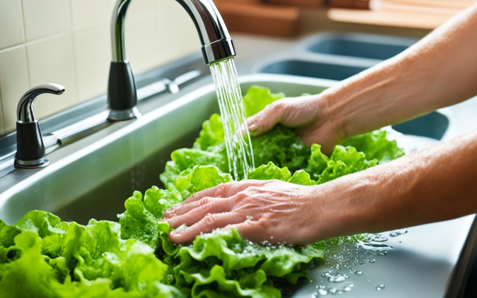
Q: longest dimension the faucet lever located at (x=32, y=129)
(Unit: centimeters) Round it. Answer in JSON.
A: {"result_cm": 11}
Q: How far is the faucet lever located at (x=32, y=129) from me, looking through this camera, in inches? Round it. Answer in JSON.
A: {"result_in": 44}
